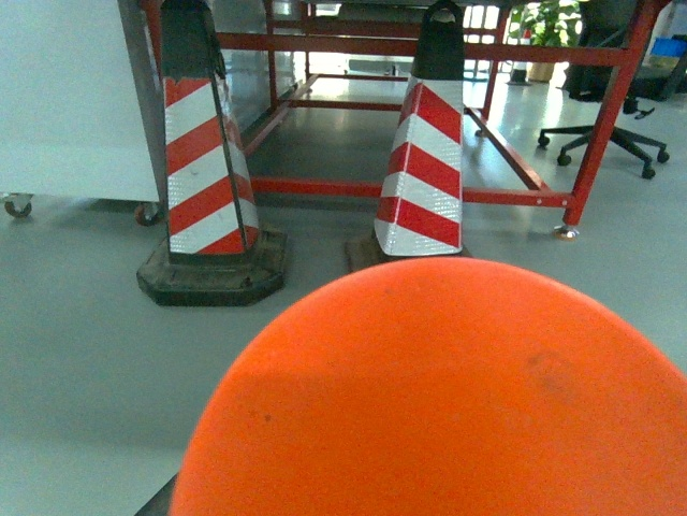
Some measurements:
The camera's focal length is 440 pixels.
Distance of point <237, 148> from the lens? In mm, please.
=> I'd estimate 1055 mm.
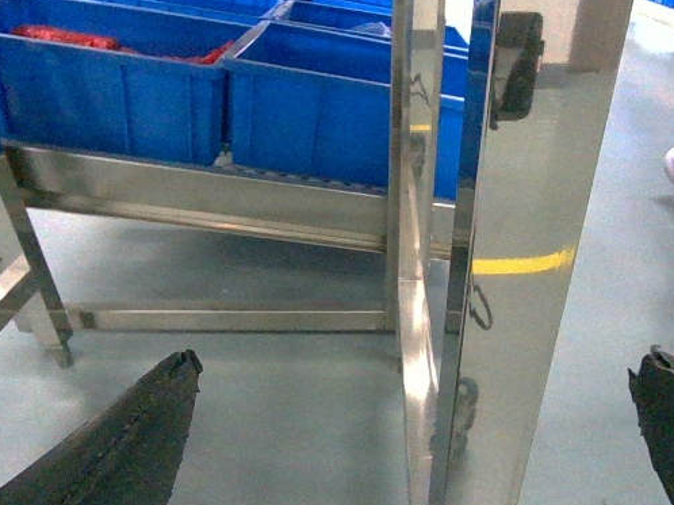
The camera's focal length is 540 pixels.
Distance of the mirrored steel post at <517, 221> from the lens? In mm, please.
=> I'd estimate 179 mm.
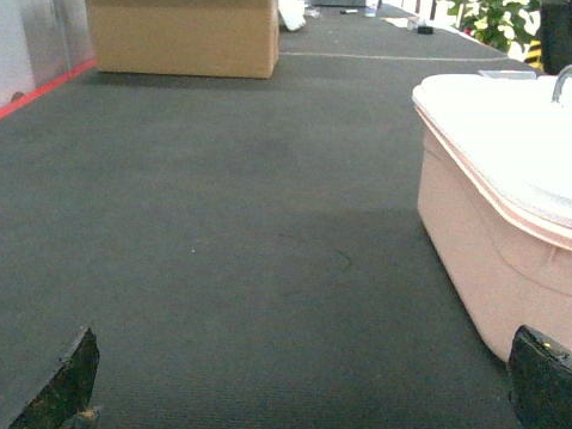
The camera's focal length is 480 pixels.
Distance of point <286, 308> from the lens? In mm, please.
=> I'd estimate 442 mm.
